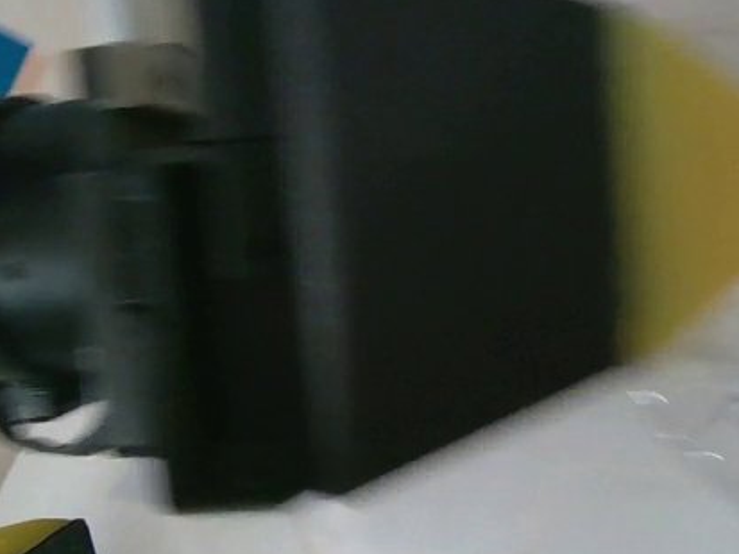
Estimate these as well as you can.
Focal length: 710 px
What's the camera depth reading for point (569, 122)? 6.6 cm.
From the camera, how far is point (526, 454)? 19.1 cm.
State how much farther from the camera point (29, 106) is than point (251, 0). 6.2 cm.
does point (133, 281) sit further than 20 cm away from the lens
(Y/N) N.
Assess if point (199, 436) is at a larger distance from the camera than point (47, 510). (Y/N) N.
